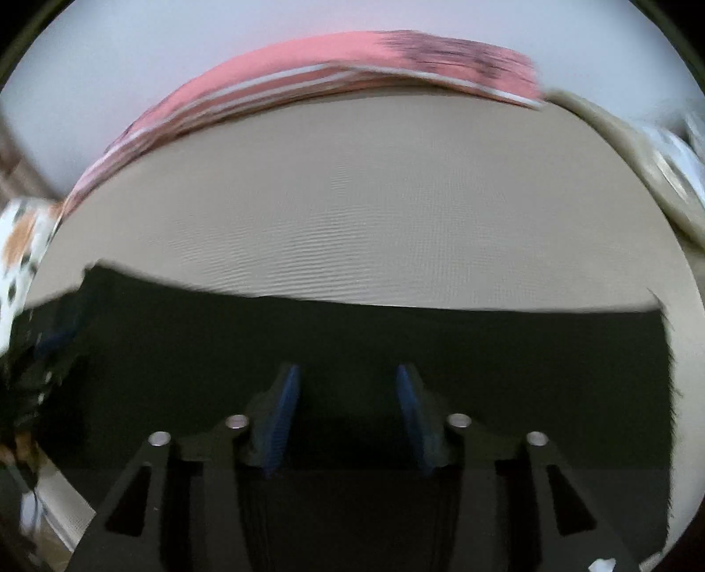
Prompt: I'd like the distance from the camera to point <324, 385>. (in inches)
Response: 4.6 in

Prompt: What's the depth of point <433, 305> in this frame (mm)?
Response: 130 mm

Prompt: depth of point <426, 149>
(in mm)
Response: 195 mm

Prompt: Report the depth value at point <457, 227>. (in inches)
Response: 6.0 in

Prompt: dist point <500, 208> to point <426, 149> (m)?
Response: 0.079 m

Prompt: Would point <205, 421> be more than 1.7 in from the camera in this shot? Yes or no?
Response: yes

